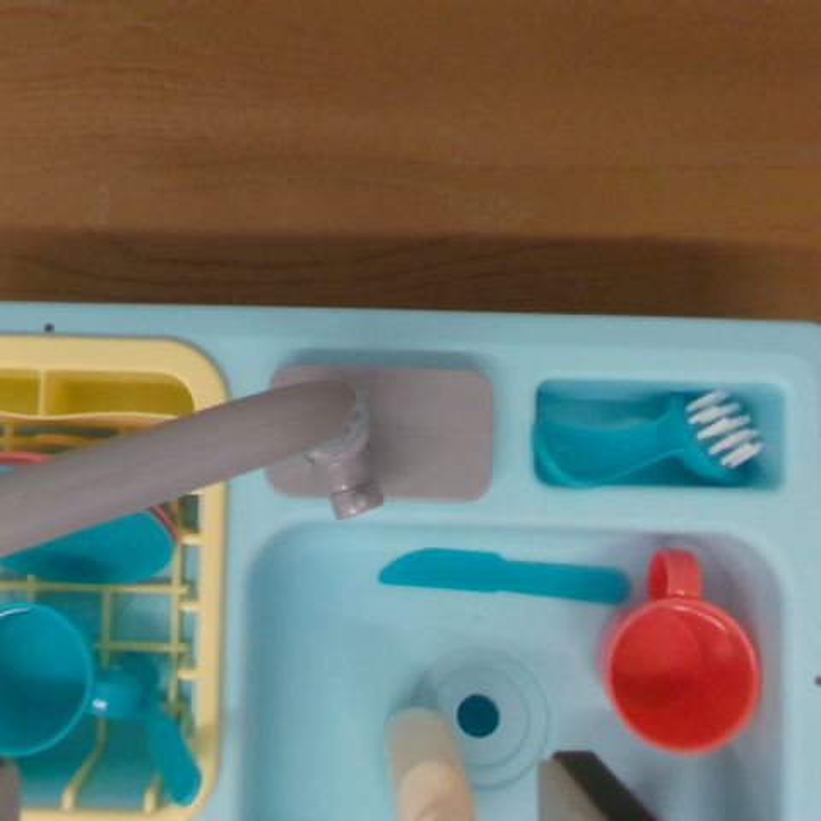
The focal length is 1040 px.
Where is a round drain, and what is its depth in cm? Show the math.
Location: (491, 702)
Edge pixels: (450, 654), (528, 769)
Size in the image = sqrt((528 - 450)**2 + (769 - 654)**2) = 139 px
Physical size ~ 5.8 cm
Depth = focal length * physical size / size in the image = 1040 * 5.8 / 139 = 43.4 cm
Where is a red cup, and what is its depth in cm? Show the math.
Location: (678, 659)
Edge pixels: (611, 701), (732, 620)
Size in the image = sqrt((732 - 611)**2 + (701 - 620)**2) = 146 px
Physical size ~ 5.9 cm
Depth = focal length * physical size / size in the image = 1040 * 5.9 / 146 = 42.0 cm
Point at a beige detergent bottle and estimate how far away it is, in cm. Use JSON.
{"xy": [431, 787], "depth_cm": 36.1}
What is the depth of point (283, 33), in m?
0.52
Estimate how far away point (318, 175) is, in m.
0.51
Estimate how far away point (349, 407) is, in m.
0.27
